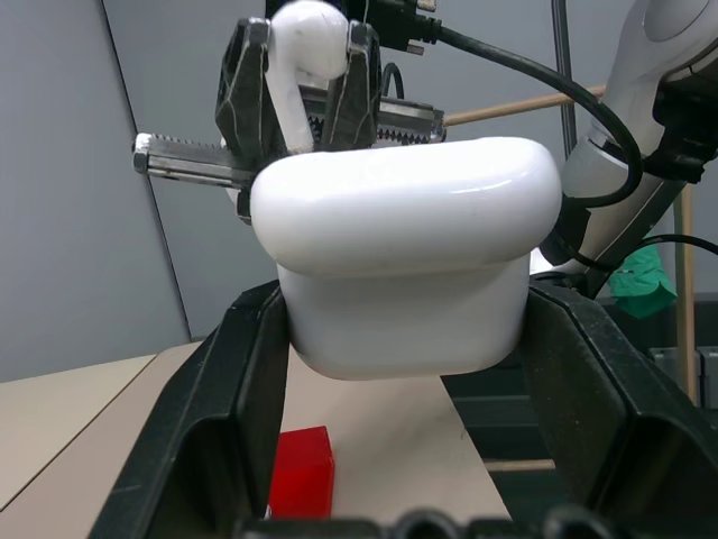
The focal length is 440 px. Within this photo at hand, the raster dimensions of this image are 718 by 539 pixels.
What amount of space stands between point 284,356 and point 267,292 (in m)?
0.014

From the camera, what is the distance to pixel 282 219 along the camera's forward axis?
70 millimetres

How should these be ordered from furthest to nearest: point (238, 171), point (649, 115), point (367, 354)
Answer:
point (649, 115) > point (238, 171) > point (367, 354)

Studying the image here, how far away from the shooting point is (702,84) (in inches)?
8.95

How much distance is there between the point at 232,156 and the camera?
14.0 centimetres

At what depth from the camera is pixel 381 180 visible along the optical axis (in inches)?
2.72

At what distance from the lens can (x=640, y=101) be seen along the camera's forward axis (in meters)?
0.251

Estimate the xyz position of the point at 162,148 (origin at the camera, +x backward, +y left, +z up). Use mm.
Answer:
(-135, 61, 38)

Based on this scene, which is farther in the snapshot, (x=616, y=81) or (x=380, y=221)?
(x=616, y=81)

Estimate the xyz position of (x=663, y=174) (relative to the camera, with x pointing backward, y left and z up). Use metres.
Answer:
(-0.263, -0.185, 0.058)

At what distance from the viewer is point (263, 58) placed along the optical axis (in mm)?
110

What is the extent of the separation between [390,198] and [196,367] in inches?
1.56

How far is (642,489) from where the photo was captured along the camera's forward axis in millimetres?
61

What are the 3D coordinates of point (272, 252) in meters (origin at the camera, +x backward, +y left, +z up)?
(-0.074, 0.014, 0.003)

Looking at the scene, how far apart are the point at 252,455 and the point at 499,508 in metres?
0.237

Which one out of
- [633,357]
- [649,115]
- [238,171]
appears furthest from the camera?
[649,115]

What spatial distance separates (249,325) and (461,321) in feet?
0.130

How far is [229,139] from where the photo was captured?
0.441 feet

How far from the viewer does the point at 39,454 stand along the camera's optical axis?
43.5 cm

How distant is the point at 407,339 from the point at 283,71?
75 mm

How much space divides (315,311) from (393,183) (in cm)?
3.1

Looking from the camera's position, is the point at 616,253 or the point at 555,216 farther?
the point at 616,253

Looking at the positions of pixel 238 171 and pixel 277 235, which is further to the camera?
pixel 238 171
